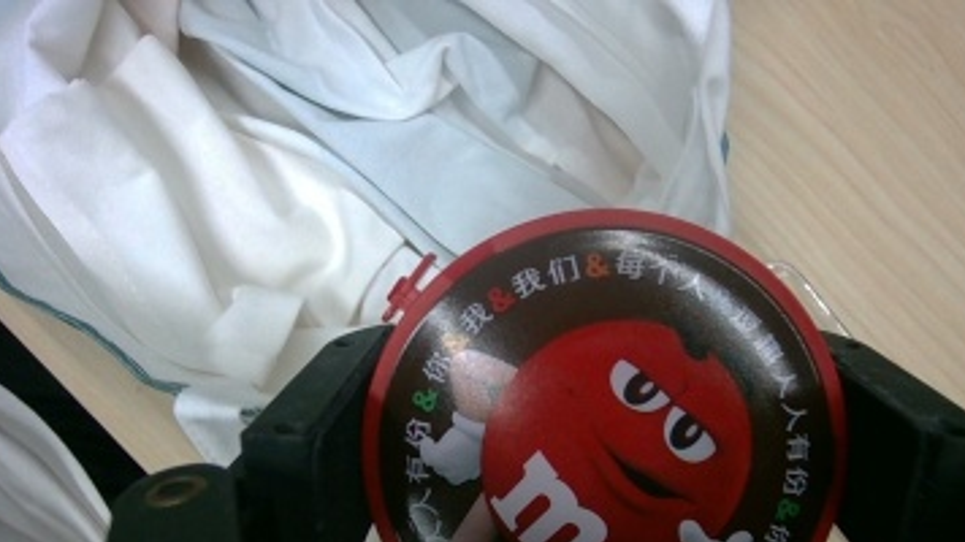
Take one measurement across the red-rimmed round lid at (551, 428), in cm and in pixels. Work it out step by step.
True span ≈ 5.6 cm
Edges: (367, 428), (841, 428)
Apparent span = 841 - 367 = 474 px
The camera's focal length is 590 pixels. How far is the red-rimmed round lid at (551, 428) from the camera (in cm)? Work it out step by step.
Distance from the camera = focal length · true span / apparent span = 590 · 5.6 / 474 = 7.0 cm
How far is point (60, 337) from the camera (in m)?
0.278
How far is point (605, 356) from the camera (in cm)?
6.7
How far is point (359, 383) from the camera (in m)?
0.072
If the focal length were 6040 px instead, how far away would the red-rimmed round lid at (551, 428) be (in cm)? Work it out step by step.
Distance from the camera = focal length · true span / apparent span = 6040 · 5.6 / 474 = 71.4 cm
